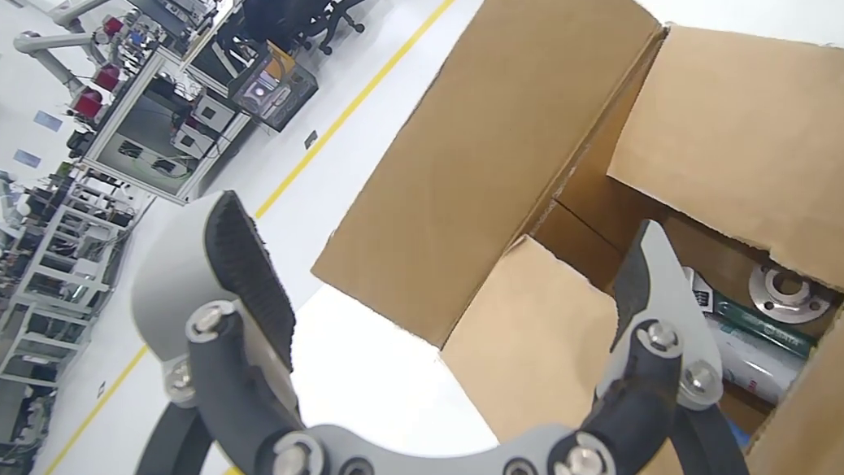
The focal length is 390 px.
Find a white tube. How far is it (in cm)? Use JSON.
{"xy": [755, 365], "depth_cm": 29.4}
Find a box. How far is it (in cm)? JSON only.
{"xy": [567, 120], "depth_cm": 29.8}
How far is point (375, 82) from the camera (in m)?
2.277
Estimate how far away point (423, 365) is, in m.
0.505
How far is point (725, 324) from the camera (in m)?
0.323
